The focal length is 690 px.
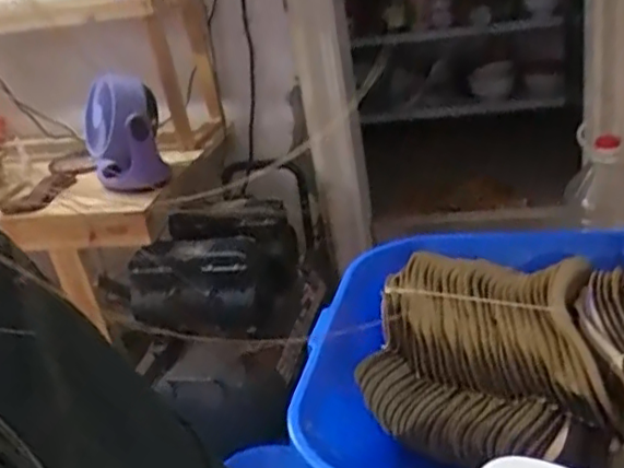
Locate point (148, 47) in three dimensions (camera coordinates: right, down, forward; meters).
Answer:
(-0.375, -0.427, 1.597)

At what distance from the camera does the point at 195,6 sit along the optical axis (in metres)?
1.638

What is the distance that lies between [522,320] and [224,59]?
1.240m

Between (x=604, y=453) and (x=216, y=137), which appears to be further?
(x=216, y=137)

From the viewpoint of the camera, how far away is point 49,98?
1.703 meters

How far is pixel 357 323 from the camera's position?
2.569 ft

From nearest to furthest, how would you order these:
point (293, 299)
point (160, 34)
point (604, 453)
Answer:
1. point (604, 453)
2. point (160, 34)
3. point (293, 299)

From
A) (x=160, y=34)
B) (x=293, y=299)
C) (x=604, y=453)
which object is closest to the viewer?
(x=604, y=453)

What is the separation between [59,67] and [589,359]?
142.8cm

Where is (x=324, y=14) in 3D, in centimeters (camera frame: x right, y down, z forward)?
(2.9, -52.9, 165.8)

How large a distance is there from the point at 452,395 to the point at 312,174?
1.217 metres

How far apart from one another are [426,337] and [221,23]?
1.209m

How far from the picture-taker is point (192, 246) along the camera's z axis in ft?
4.737

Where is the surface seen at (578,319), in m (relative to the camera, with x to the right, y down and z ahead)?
(0.300, 0.097, 0.757)

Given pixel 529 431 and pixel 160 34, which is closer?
pixel 529 431

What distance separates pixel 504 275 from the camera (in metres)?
0.863

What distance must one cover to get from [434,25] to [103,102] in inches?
59.56

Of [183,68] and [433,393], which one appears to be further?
[183,68]

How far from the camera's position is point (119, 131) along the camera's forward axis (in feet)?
4.591

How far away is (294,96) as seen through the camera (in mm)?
1749

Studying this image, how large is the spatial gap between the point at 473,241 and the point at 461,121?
1517 millimetres

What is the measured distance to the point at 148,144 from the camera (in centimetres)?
139.8

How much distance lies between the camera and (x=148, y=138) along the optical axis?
1.392m
